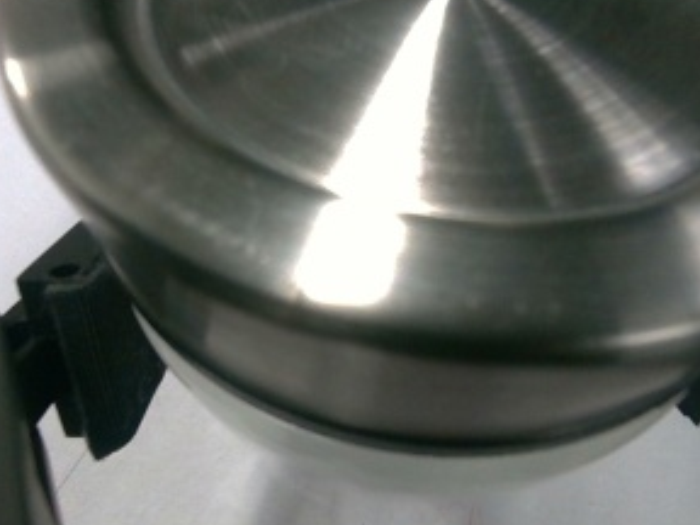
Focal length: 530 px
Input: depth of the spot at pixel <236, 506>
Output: Roughly 159 millimeters.
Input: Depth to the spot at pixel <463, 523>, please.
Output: Roughly 160 millimeters.
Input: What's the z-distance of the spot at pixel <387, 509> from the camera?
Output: Roughly 161 millimeters.
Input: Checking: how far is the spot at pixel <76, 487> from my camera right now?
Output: Roughly 159 millimeters.
